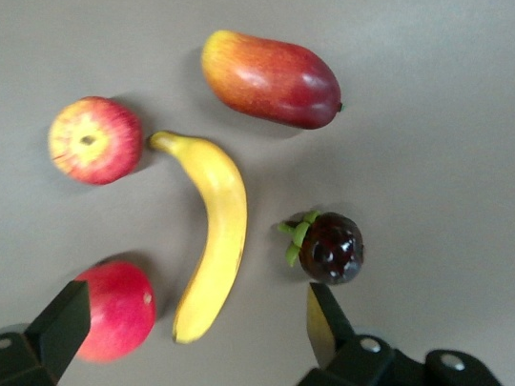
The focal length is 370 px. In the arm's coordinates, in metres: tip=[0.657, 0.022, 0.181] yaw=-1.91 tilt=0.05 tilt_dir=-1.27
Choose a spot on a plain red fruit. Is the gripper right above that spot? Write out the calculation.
Plain red fruit: at (115, 310)
Where the gripper would land: (203, 215)
Offset right in the picture ≈ -0.070 m
Offset up in the picture ≈ -0.061 m
Picture right, in the arm's axes = (cos(yaw), sin(yaw)) = (cos(-1.91), sin(-1.91)) = (-0.333, -0.943)
Picture up, in the arm's axes = (-sin(yaw), cos(yaw)) = (0.943, -0.333)
Move = offset right · picture right + offset up · picture up = -0.070 · (-0.333, -0.943) + (-0.061) · (0.943, -0.333) = (-0.034, 0.086) m
Goal = tip + move = (0.657, 0.022) + (-0.034, 0.086) = (0.623, 0.108) m
Length of the move = √((-0.034)² + 0.086²) = 0.092 m
Lined up (within 0.02 m)? 0.092 ≥ 0.02, so no
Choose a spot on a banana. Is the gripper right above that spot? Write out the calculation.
Banana: at (214, 237)
Where the gripper would land: (203, 215)
Offset right in the picture ≈ 0.009 m
Offset up in the picture ≈ -0.013 m
Picture right, in the arm's axes = (cos(yaw), sin(yaw)) = (cos(-1.91), sin(-1.91)) = (-0.333, -0.943)
Picture up, in the arm's axes = (-sin(yaw), cos(yaw)) = (0.943, -0.333)
Move = offset right · picture right + offset up · picture up = 0.009 · (-0.333, -0.943) + (-0.013) · (0.943, -0.333) = (-0.015, -0.004) m
Goal = tip + move = (0.657, 0.022) + (-0.015, -0.004) = (0.642, 0.018) m
Length of the move = √((-0.015)² + (-0.004)²) = 0.016 m
Lined up (within 0.02 m)? 0.016 < 0.02, so yes
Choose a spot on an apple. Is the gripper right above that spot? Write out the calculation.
Apple: at (95, 139)
Where the gripper would land: (203, 215)
Offset right in the picture ≈ -0.078 m
Offset up in the picture ≈ 0.073 m
Picture right, in the arm's axes = (cos(yaw), sin(yaw)) = (cos(-1.91), sin(-1.91)) = (-0.333, -0.943)
Picture up, in the arm's axes = (-sin(yaw), cos(yaw)) = (0.943, -0.333)
Move = offset right · picture right + offset up · picture up = -0.078 · (-0.333, -0.943) + 0.073 · (0.943, -0.333) = (0.095, 0.049) m
Goal = tip + move = (0.657, 0.022) + (0.095, 0.049) = (0.752, 0.071) m
Length of the move = √(0.095² + 0.049²) = 0.107 m
Lined up (within 0.02 m)? 0.107 ≥ 0.02, so no
